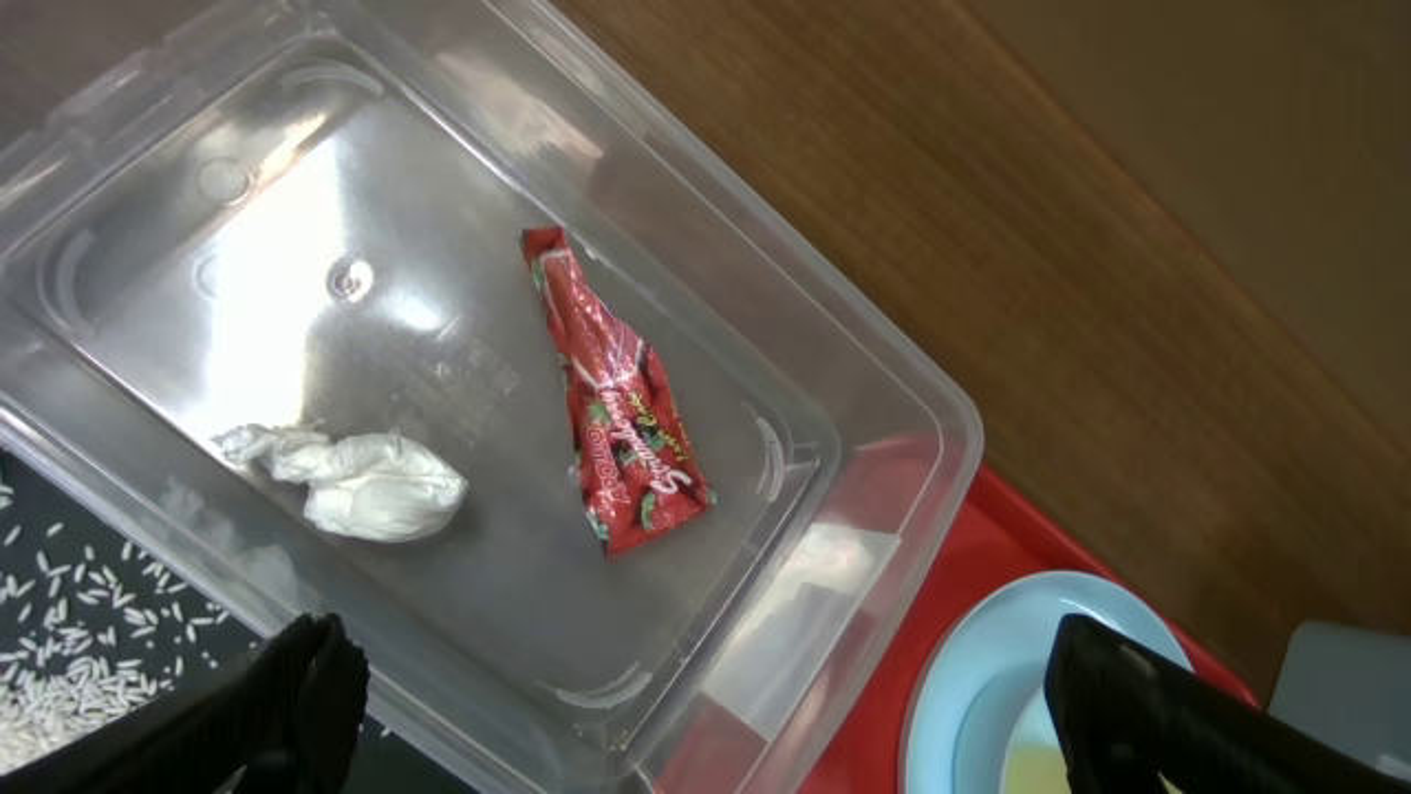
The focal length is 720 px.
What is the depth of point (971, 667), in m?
0.34
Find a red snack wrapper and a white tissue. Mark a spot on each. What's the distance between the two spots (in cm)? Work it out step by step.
Red snack wrapper: pixel (644, 486), depth ≈ 29.6 cm
White tissue: pixel (384, 488), depth ≈ 24.6 cm
Gap across the image ≈ 8.6 cm
Depth gap = 29.6 - 24.6 = 5.0 cm
Distance = √(gap across the image² + depth gap²) = √(8.6² + 5.0²) = 9.9 cm
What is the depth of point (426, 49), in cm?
29.7
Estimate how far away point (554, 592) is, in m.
0.29
